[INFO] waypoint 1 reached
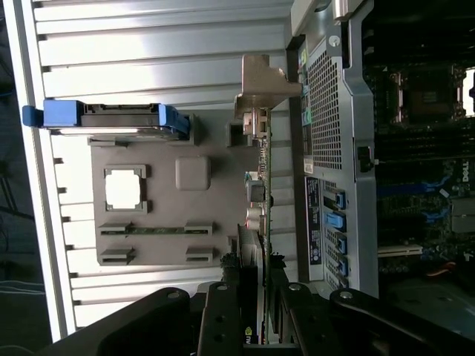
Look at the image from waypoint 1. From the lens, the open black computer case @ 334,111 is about 0.26 metres away.
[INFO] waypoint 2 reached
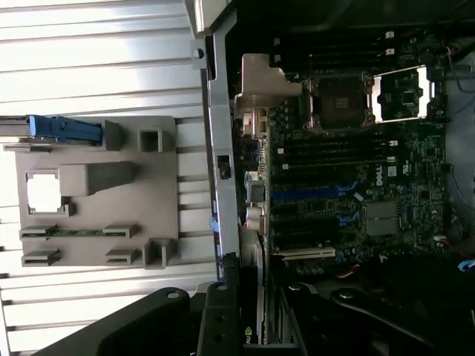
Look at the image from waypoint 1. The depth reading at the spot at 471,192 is 0.38 metres.
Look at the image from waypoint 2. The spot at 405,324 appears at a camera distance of 0.08 metres.
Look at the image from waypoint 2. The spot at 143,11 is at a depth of 0.38 metres.
